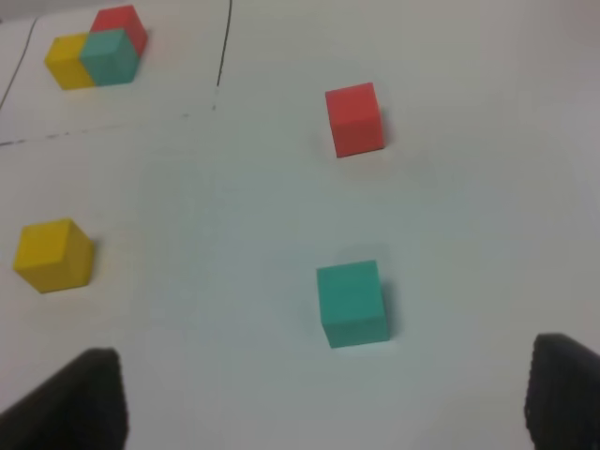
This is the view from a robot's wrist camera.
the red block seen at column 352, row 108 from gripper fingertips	359mm.
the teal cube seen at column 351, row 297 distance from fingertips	234mm.
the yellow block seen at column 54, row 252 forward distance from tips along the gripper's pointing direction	276mm.
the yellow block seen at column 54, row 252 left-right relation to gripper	Left.
